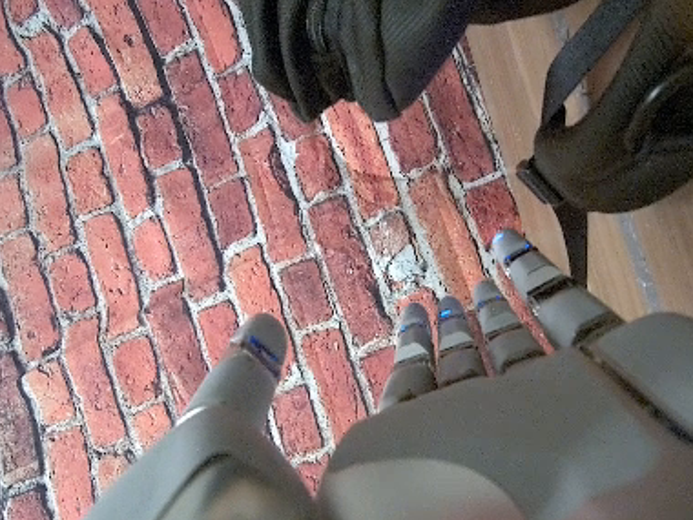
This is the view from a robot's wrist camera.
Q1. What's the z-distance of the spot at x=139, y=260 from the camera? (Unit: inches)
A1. 25.4 inches

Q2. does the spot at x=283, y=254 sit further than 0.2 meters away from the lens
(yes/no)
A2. yes

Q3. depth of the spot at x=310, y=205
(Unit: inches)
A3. 23.0 inches

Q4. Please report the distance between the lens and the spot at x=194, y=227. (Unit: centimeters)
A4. 62.7 centimeters

